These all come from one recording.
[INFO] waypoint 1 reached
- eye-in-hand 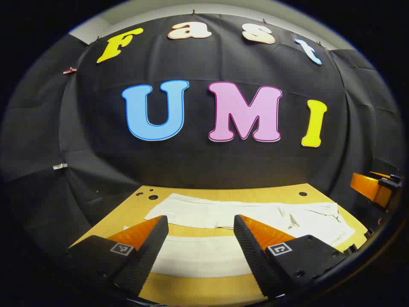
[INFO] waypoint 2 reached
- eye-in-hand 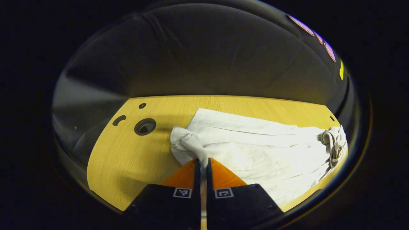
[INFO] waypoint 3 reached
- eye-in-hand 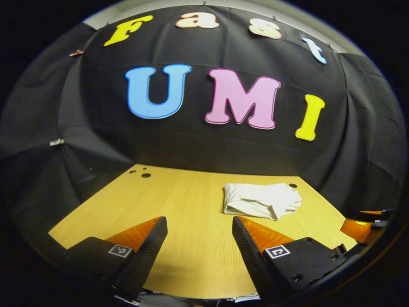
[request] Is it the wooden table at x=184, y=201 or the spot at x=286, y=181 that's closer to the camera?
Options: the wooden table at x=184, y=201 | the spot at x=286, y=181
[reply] the wooden table at x=184, y=201
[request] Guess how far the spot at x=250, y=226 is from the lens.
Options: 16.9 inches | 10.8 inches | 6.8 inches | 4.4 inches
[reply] 4.4 inches
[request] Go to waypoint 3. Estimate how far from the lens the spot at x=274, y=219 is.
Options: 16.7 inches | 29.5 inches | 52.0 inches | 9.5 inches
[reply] 16.7 inches
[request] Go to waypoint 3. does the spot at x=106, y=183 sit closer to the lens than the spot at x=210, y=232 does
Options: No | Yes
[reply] No
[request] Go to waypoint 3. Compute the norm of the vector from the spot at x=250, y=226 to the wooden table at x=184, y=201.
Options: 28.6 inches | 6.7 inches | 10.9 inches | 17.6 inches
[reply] 17.6 inches
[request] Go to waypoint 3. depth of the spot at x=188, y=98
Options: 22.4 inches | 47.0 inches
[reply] 22.4 inches
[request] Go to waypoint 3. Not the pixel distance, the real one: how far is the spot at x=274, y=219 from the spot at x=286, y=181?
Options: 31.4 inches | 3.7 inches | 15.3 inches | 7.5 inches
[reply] 15.3 inches
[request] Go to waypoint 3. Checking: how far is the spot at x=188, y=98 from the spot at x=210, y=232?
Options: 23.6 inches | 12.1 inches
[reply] 23.6 inches
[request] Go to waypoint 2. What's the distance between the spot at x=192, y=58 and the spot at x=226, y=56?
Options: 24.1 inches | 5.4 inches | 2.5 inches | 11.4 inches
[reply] 2.5 inches
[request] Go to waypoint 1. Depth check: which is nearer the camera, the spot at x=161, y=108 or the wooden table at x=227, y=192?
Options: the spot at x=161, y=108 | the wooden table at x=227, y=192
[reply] the spot at x=161, y=108
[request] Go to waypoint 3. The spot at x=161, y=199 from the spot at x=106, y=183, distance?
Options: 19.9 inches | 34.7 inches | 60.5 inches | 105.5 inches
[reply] 19.9 inches
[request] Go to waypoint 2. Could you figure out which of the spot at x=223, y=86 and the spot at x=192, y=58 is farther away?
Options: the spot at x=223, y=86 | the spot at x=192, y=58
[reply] the spot at x=223, y=86
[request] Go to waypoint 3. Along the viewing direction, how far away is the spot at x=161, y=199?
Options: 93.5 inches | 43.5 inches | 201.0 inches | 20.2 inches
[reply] 20.2 inches
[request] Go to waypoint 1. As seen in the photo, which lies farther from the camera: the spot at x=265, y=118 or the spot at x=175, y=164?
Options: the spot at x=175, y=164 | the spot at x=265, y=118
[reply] the spot at x=175, y=164
